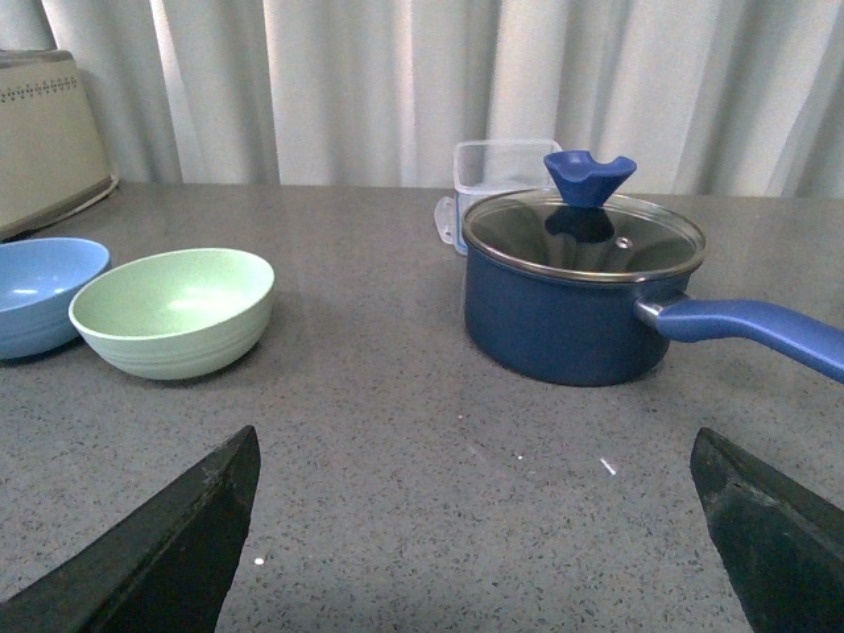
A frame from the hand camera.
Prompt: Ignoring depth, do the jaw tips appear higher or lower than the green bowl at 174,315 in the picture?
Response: The jaw tips are lower in the picture.

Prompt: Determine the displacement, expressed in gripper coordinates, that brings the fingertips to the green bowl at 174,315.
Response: In the gripper's own frame, the offset from the fingertips to the green bowl at 174,315 is 21.3 centimeters to the left, 14.1 centimeters down and 29.9 centimeters forward.

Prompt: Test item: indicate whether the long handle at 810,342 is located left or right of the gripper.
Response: I'd say right.

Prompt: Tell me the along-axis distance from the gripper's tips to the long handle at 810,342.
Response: Roughly 13.3 centimeters.

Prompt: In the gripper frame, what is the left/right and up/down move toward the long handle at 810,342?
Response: You'd move 17.4 centimeters to the right and 6.1 centimeters down.

